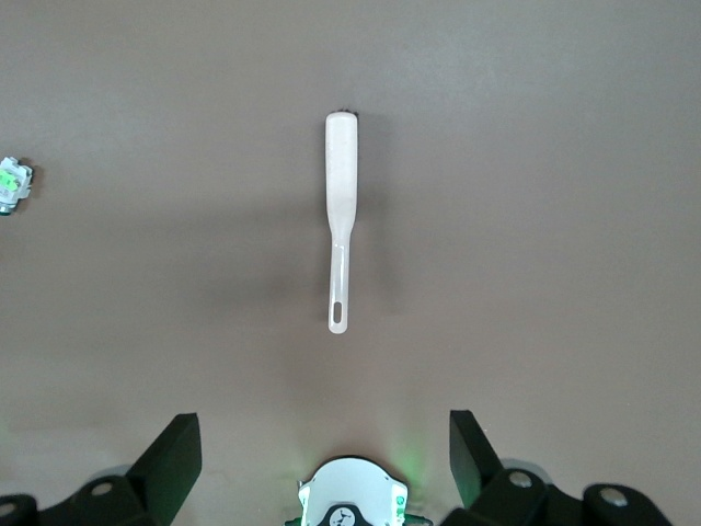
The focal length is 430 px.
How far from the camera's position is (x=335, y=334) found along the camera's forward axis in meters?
0.649

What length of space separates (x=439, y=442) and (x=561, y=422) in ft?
0.637

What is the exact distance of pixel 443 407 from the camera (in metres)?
0.676

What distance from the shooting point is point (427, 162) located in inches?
21.89

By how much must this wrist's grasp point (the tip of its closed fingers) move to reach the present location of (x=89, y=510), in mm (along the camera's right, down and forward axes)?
(-50, -3, -67)

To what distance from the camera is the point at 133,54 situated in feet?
1.784

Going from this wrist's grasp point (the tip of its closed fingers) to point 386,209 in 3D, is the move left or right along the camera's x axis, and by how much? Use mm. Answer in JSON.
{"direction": "right", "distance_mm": 56}

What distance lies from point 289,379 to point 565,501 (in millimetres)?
613

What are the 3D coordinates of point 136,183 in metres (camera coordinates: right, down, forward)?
(-0.309, -0.116, 0.600)

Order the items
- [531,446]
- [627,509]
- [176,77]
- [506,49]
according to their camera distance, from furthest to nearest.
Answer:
1. [531,446]
2. [176,77]
3. [506,49]
4. [627,509]

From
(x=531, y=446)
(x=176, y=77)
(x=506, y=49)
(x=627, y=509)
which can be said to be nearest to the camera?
(x=627, y=509)

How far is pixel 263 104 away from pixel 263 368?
39.9 cm

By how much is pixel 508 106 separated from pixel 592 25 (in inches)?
4.86

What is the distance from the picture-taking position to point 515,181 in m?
0.554

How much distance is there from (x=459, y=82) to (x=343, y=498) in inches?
24.26

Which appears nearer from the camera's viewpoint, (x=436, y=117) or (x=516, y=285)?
(x=436, y=117)

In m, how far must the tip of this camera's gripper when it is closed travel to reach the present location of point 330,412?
0.565

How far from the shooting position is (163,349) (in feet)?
2.247

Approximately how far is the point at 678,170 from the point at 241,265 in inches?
23.53

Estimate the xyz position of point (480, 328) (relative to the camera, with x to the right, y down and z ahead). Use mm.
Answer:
(188, 94, 625)

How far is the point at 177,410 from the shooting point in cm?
72.3

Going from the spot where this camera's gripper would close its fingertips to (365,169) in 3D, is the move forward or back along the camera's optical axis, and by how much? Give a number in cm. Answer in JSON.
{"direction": "forward", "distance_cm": 40.2}

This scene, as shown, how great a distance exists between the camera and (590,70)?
50.5 cm

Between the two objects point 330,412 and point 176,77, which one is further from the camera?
point 330,412

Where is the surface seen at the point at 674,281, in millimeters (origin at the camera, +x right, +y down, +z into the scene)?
(442, 23, 578)

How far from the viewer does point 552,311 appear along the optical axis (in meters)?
0.608

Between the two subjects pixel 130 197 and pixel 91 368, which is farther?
pixel 91 368
